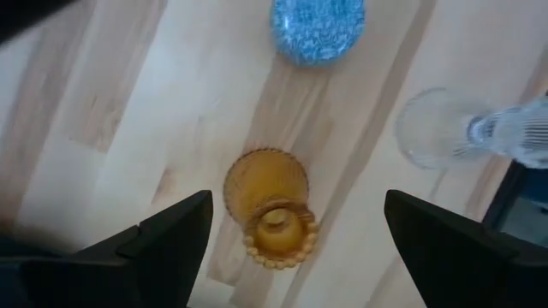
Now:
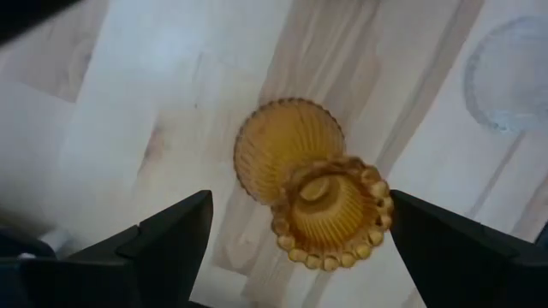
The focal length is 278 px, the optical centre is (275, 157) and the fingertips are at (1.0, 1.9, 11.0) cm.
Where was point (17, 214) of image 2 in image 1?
[59, 239]
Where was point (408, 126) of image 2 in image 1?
[355, 168]
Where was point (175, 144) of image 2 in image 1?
[180, 181]
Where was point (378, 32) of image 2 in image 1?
[329, 100]
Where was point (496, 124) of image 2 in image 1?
[423, 166]
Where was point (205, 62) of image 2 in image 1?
[202, 121]
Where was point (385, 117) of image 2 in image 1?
[337, 163]
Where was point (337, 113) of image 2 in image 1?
[301, 158]
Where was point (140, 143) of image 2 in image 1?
[153, 181]
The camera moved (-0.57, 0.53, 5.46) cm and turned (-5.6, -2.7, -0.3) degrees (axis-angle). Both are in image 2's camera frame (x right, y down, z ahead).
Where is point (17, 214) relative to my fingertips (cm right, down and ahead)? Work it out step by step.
Match in image 1: (59, 239)
Lens distortion: small
Corrected for the turn = (59, 239) rotated by (5.6, 2.7, 0.3) degrees = (83, 207)
Shift in x = 83 - 17 = 66 px
Pixels from centre = 83 - 275 = -192 px
Depth = (focal length * move right - pixels from centre * move ahead) / shift = (278 * (-0.57) - (-192) * 5.46) / 66 = (-158.46 - (-1048.32)) / 66 = 889.86 / 66 = 13.5 cm
Right of the camera ~ -12.7 cm
Down from the camera ~ 2.8 cm
From the fingertips = (right, down, depth) - fingertips = (-12.7, 2.8, 13.5) - (1.0, 1.9, 11.0) = (-13.7, 0.9, 2.5) cm
Between the fingers? no
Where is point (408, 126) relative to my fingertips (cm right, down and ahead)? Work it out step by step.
Match in image 1: (355, 168)
Lens distortion: small
Corrected for the turn = (355, 168) rotated by (5.6, 2.7, 0.3) degrees = (369, 141)
Shift in x = 369 - 408 = -39 px
Pixels from centre = 369 - 275 = 94 px
Depth = (focal length * move right - pixels from centre * move ahead) / shift = (278 * (-0.57) - 94 * 5.46) / (-39) = (-158.46 - 513.24) / (-39) = -671.7 / (-39) = 17.2 cm
Right of the camera = (x - centre x) * depth / focal length = (408 - 275) * 17.2 / 278 = 8.2 cm
Down from the camera = (y - centre y) * depth / focal length = (126 - 157) * 17.2 / 278 = -1.9 cm
From the fingertips = (right, down, depth) - fingertips = (8.2, -1.9, 17.2) - (1.0, 1.9, 11.0) = (7.2, -3.8, 6.2) cm
Between the fingers? no
